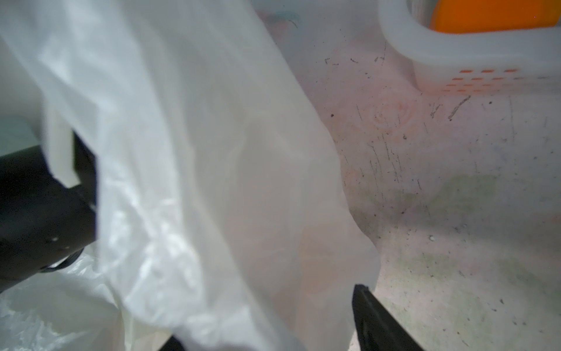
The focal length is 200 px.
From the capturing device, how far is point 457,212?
0.549 feet

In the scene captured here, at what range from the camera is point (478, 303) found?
156 millimetres

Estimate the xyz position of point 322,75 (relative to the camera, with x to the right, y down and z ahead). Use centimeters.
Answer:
(4.4, -11.7, 22.9)

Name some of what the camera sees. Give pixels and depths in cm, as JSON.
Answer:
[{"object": "white perforated basket", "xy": [455, 45], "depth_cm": 9.2}]

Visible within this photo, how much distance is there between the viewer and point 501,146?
162 mm

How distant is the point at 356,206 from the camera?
198mm

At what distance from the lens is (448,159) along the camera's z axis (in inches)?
6.85

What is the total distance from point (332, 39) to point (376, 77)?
2.83 inches

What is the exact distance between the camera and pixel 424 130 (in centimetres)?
18.4

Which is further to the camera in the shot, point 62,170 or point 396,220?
point 396,220

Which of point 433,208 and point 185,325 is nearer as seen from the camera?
point 185,325

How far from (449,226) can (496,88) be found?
0.378 ft

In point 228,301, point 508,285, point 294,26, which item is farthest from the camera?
point 294,26

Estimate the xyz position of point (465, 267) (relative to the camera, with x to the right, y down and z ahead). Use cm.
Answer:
(14.8, 6.4, 16.1)

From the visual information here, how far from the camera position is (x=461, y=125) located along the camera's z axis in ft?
0.569

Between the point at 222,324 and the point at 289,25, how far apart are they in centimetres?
30.3

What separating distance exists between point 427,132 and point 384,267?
0.122m

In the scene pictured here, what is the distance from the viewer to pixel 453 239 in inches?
6.54
